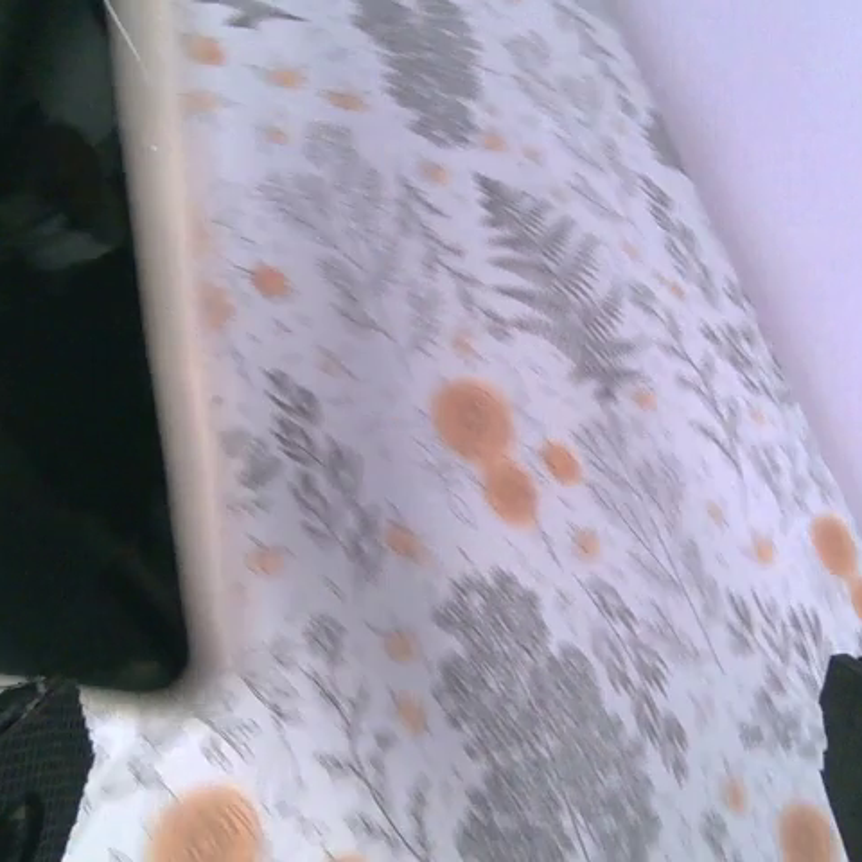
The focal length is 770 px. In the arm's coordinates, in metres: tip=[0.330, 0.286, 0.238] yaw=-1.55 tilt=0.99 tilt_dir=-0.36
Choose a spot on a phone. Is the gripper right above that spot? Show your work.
Phone: pixel (11, 196)
Going straight down, the gripper lands at: (166, 773)
Error right in the picture ≈ -0.066 m
Error up in the picture ≈ 0.076 m
Picture right, in the arm's axes = (cos(yaw), sin(yaw)) = (cos(-1.55), sin(-1.55)) = (0.021, -1.000)
Picture up, in the arm's axes = (-sin(yaw), cos(yaw)) = (1.000, 0.021)
Move = error right × picture right + error up × picture up = -0.066 × (0.021, -1.000) + 0.076 × (1.000, 0.021) = (0.075, 0.068) m
Target = tip + move = (0.330, 0.286) + (0.075, 0.068) = (0.405, 0.354) m
Length of the move = √(0.075² + 0.068²) = 0.101 m
Lined up (within 0.02 m)? 0.101 ≥ 0.02, so no
